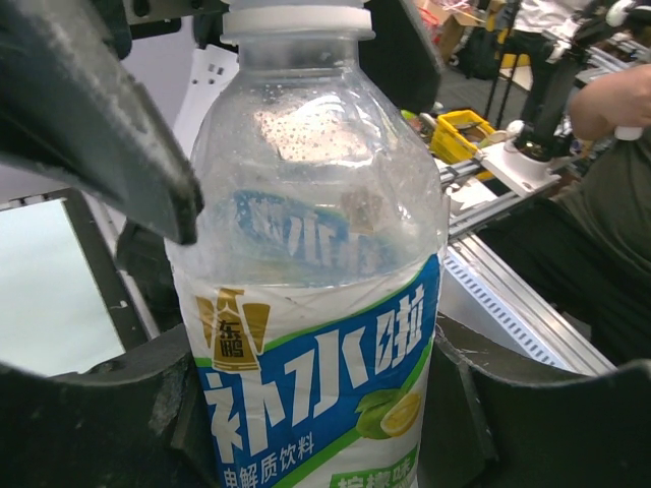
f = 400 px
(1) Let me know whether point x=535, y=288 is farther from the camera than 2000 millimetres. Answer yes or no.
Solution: No
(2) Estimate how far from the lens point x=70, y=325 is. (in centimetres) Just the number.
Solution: 48
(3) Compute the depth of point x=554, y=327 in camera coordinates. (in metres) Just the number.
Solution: 0.67
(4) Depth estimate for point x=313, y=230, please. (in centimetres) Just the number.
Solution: 8
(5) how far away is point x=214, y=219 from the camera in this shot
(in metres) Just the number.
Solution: 0.08
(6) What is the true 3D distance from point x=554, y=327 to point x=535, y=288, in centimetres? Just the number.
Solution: 21
